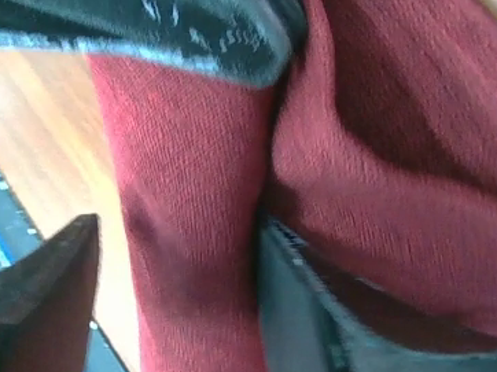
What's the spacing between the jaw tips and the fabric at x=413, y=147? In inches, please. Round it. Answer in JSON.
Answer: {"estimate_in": 3}
